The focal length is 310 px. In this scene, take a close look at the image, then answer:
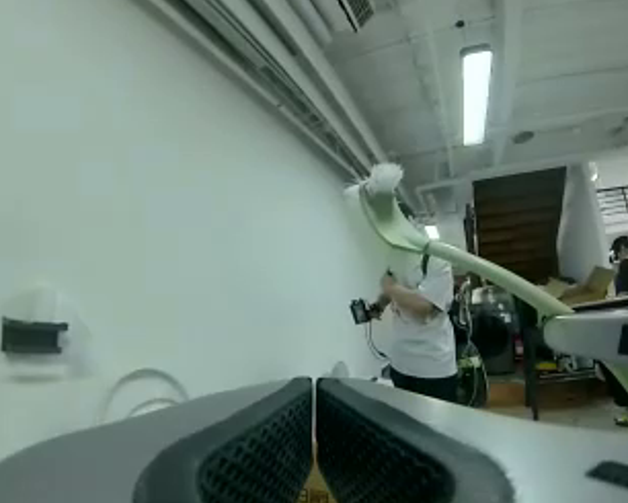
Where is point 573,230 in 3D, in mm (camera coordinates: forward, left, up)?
(3335, -3374, 213)

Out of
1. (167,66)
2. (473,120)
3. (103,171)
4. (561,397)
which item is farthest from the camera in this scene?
(561,397)

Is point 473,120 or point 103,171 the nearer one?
point 103,171

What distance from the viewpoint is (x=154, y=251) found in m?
1.202

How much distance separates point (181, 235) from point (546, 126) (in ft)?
11.156

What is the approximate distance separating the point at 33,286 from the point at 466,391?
1911mm

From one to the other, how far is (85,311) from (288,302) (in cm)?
132.2

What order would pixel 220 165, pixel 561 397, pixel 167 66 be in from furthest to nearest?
pixel 561 397 → pixel 220 165 → pixel 167 66

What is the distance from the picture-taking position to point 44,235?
802 millimetres

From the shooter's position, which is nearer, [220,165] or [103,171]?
[103,171]

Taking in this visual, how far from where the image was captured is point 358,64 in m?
2.086

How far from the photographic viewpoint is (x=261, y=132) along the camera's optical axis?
1.955 meters

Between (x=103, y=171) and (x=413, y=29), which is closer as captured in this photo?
(x=103, y=171)

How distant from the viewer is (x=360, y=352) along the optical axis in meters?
3.172

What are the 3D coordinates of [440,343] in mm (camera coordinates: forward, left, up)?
(1478, -632, -471)

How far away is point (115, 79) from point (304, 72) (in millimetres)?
1134

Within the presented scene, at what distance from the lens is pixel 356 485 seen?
0.085 m

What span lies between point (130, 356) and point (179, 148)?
930 millimetres

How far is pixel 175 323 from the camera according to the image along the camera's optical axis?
1.266 metres

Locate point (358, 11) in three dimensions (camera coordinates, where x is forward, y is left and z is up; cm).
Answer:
(137.9, -24.0, 128.7)

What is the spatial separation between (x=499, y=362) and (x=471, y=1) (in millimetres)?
3575

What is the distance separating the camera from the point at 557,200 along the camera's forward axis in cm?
349.9

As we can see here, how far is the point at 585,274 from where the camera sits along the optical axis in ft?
10.163
